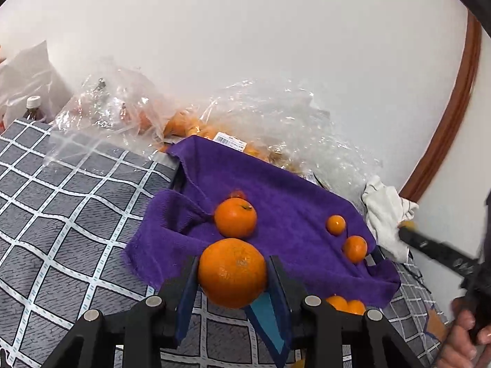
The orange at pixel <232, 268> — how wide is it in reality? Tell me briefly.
Maybe 37 millimetres.

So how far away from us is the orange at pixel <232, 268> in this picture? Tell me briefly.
The camera is 102 millimetres from the orange at pixel <232, 268>.

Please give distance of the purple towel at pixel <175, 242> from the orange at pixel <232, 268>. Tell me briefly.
Close to 57 millimetres.

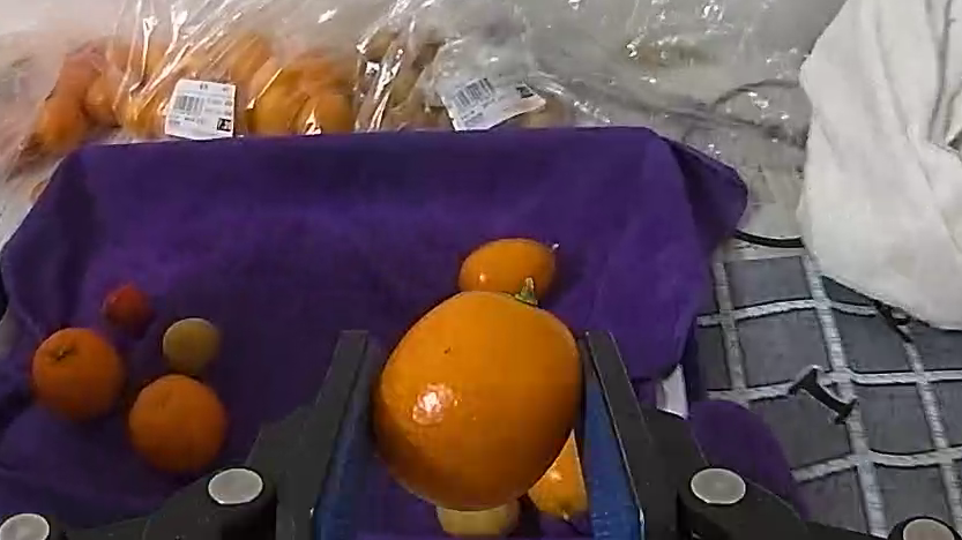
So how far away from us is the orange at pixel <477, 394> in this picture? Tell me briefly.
The camera is 99 millimetres from the orange at pixel <477, 394>.

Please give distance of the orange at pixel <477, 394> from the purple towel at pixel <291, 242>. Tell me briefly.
Close to 263 millimetres.

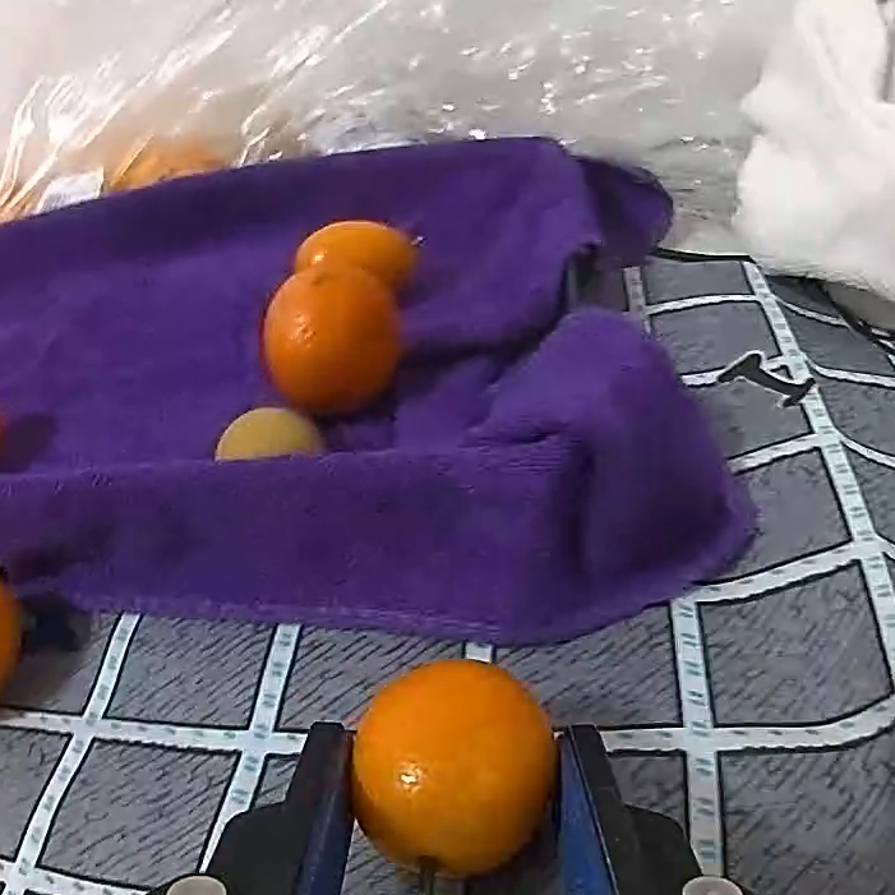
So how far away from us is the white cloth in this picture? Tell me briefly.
The camera is 191 millimetres from the white cloth.

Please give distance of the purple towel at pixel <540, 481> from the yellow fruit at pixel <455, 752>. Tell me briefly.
Close to 58 millimetres.

